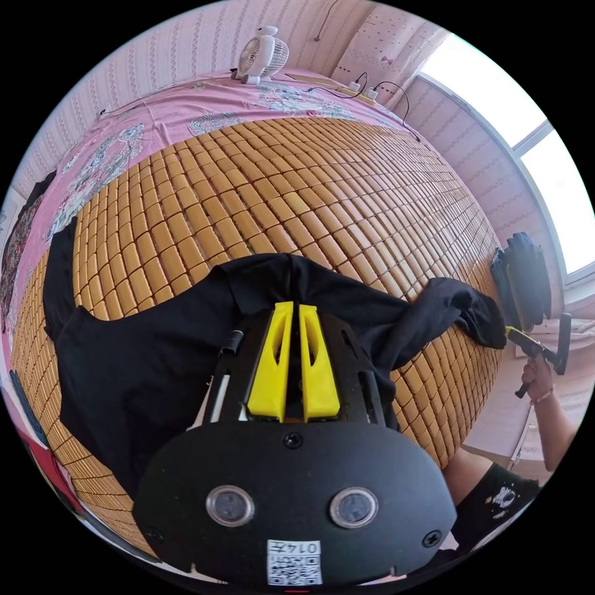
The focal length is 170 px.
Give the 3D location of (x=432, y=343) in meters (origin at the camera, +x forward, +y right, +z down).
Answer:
(0.284, 0.268, 0.081)

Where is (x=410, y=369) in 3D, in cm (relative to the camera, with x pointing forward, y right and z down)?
(26.0, 19.8, 11.8)

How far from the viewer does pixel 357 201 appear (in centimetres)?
30.4

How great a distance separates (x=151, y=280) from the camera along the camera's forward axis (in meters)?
0.20

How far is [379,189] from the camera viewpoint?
33.2 centimetres

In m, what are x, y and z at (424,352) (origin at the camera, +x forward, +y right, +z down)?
(0.274, 0.238, 0.095)

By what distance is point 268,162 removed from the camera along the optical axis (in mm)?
277

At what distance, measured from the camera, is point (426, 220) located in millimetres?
358

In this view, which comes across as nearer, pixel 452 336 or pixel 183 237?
pixel 183 237

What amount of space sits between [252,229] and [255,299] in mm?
111

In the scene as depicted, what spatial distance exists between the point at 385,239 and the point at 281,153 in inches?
11.28

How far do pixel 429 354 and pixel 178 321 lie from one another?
42.5cm

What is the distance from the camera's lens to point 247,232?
241 millimetres

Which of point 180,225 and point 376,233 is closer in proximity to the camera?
point 180,225

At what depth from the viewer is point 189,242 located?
0.22 m

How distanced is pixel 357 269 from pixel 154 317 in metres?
0.31

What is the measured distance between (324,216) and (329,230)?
3.0 centimetres

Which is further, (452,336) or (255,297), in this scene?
(452,336)

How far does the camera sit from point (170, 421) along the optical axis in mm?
158

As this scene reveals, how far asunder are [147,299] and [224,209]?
18.2 cm

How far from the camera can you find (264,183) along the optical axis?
265mm
